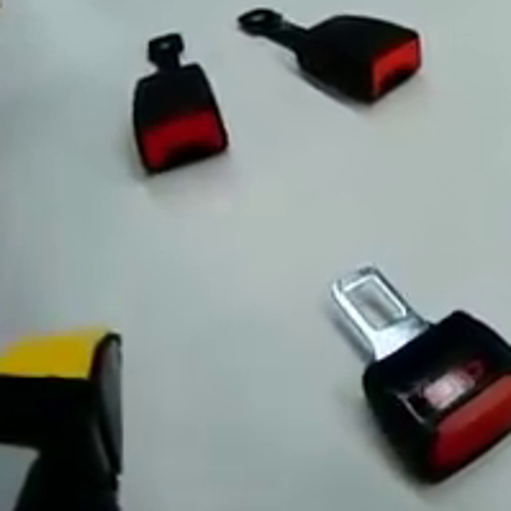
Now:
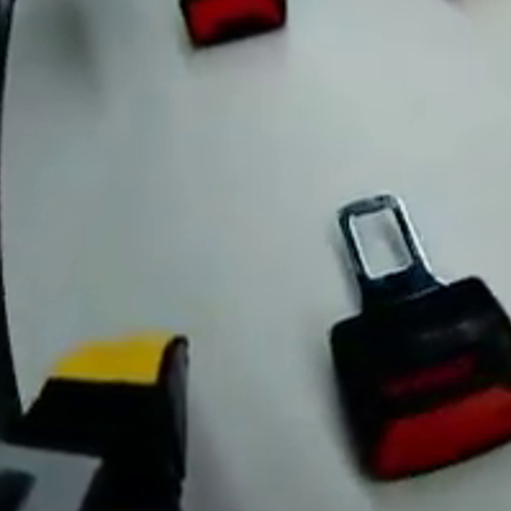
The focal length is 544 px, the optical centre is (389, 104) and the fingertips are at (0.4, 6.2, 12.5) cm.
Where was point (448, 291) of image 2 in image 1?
[440, 325]
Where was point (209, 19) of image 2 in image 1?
[160, 148]
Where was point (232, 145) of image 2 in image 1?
[211, 252]
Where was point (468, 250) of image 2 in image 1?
[438, 299]
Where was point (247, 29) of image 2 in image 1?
[195, 154]
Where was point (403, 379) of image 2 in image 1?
[434, 393]
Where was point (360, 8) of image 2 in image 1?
[286, 127]
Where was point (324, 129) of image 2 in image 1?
[288, 229]
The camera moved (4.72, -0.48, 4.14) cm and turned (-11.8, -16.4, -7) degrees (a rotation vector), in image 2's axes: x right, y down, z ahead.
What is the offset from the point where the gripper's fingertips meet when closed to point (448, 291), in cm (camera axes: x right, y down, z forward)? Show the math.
Same point in image 1: (440, 325)
Lens distortion: large, but it has little effect on this depth
With the camera's turn undone = (440, 325) rotated by (11.8, 16.4, 7) degrees = (576, 226)
Disparity in x = 576 - 448 = 128 px
Pixels from centre = 576 - 389 = 187 px
Depth = (focal length · move right - pixels from centre · move ahead) / disparity = (544 · 4.72 - 187 · 4.14) / 128 = (2567.68 - 774.18) / 128 = 1793.5 / 128 = 14.0 cm
Right of the camera ≈ 1.6 cm
Down from the camera ≈ 5.1 cm
From the fingertips = (right, down, depth) - fingertips = (1.6, 5.1, 14.0) - (0.4, 6.2, 12.5) = (1.2, -1.1, 1.5) cm
Between the fingers? no
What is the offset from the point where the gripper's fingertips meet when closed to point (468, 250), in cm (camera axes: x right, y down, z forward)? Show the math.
Same point in image 1: (438, 299)
Lens distortion: small
With the camera's turn undone = (438, 299) rotated by (11.8, 16.4, 7) degrees = (578, 201)
Disparity in x = 578 - 468 = 110 px
Pixels from centre = 578 - 389 = 189 px
Depth = (focal length · move right - pixels from centre · move ahead) / disparity = (544 · 4.72 - 189 · 4.14) / 110 = (2567.68 - 782.46) / 110 = 1785.22 / 110 = 16.2 cm
Right of the camera = (x - centre x) · depth / focal length = (468 - 389) · 16.2 / 544 = 2.4 cm
Down from the camera = (y - centre y) · depth / focal length = (250 - 104) · 16.2 / 544 = 4.3 cm
From the fingertips = (right, down, depth) - fingertips = (2.4, 4.3, 16.2) - (0.4, 6.2, 12.5) = (2.0, -1.9, 3.7) cm
Between the fingers? no
